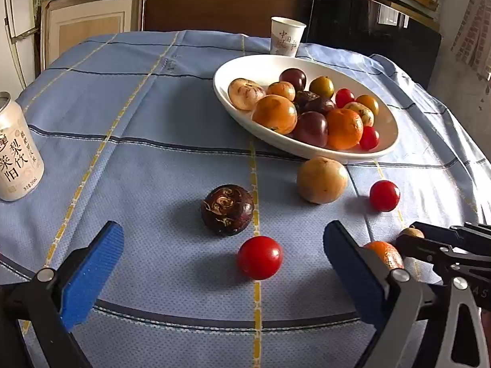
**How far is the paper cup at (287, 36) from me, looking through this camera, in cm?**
Its depth is about 43.3cm.

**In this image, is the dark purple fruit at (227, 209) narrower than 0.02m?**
no

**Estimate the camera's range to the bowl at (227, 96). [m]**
Looks like 0.278m.

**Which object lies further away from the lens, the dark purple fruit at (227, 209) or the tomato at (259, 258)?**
Looks like the dark purple fruit.

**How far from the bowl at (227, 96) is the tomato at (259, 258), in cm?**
They're about 18.9cm apart.

